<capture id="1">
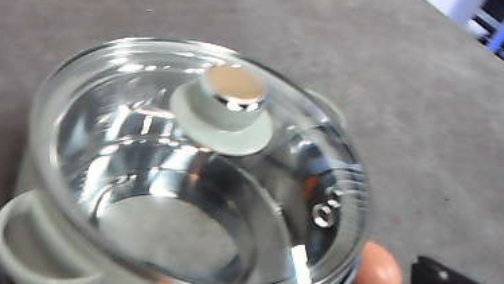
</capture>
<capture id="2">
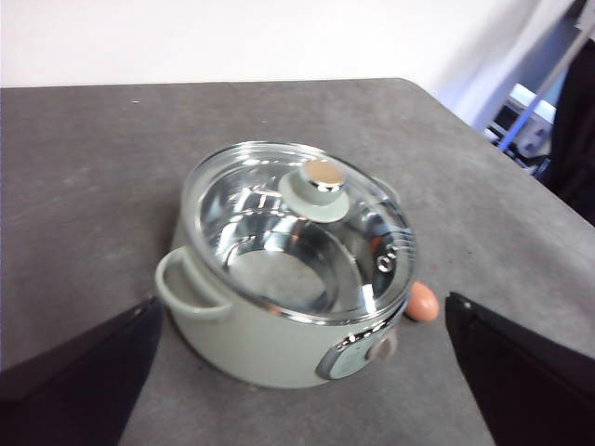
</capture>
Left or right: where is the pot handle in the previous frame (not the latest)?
left
